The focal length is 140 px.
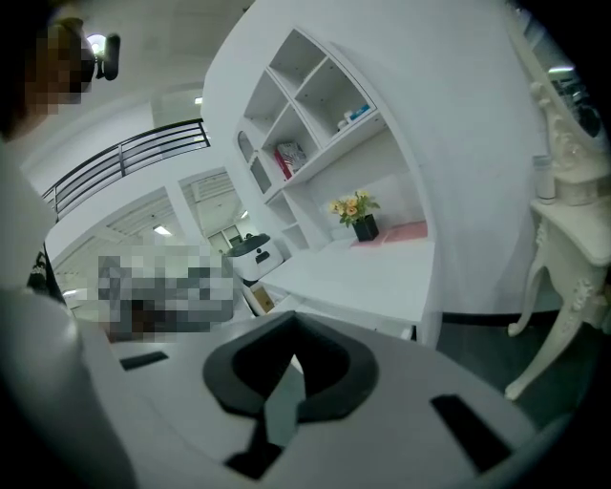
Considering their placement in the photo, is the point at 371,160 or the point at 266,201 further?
the point at 266,201

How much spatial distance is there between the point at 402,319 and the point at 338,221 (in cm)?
83.6

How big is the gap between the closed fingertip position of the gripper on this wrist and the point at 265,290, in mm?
1062

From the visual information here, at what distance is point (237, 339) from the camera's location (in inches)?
2.57

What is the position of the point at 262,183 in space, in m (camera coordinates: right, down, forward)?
(-0.288, -0.471, 1.080)

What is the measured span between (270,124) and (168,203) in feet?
8.79

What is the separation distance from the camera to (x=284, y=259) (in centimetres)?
179.9

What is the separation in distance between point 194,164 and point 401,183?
263.4 centimetres

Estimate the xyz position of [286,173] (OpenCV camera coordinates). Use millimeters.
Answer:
(-79, -479, 931)

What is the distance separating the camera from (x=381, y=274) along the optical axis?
455mm

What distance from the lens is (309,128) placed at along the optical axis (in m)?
0.58

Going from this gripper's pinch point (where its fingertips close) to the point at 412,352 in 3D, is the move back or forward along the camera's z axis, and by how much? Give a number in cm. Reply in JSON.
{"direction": "back", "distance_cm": 6.0}

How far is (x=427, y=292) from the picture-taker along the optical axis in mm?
284

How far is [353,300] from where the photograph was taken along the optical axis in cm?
41.4

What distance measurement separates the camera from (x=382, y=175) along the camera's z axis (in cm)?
67.0

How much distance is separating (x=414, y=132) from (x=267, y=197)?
100.7cm

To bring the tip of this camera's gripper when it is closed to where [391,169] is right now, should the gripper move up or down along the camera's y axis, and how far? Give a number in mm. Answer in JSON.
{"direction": "up", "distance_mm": 432}

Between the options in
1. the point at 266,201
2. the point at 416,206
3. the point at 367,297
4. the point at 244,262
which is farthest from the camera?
the point at 244,262

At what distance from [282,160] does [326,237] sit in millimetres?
638

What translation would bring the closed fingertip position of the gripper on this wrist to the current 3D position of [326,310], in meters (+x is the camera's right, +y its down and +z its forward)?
(0.135, 0.253, 0.503)

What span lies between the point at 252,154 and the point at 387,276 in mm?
1184

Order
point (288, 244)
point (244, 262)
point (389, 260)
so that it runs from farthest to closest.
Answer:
point (244, 262) → point (288, 244) → point (389, 260)

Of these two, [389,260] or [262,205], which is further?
[262,205]

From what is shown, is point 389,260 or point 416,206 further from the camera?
point 416,206

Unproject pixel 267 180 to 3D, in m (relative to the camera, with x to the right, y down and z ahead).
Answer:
(-0.230, -0.467, 1.021)

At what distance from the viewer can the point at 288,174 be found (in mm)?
917

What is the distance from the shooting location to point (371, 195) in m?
0.77
